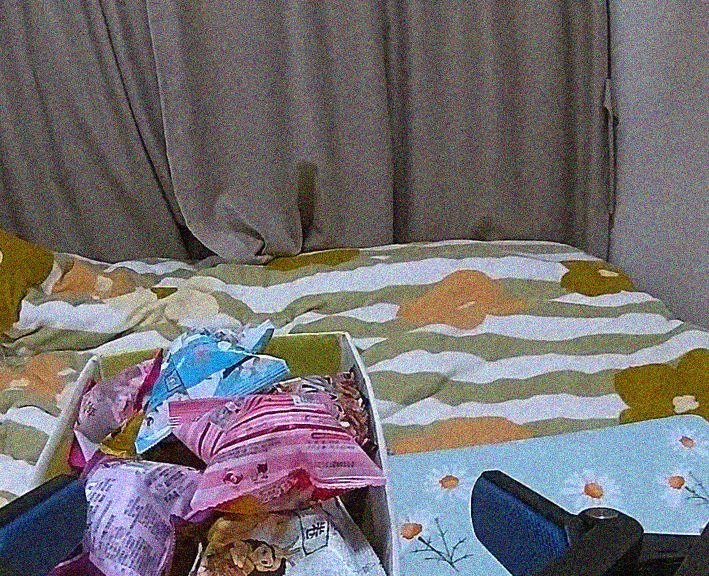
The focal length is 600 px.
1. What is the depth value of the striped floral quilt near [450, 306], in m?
1.28 metres.
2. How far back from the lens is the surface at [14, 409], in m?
0.87 metres.
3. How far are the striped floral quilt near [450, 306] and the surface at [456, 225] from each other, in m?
0.53 metres.
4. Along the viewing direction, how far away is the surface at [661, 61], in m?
1.32 metres.
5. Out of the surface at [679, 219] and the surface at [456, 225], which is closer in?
The surface at [679, 219].
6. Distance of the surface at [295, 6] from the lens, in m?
1.38 metres.
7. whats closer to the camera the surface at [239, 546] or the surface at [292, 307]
The surface at [239, 546].
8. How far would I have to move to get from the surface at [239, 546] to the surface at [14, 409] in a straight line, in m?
0.74 metres.
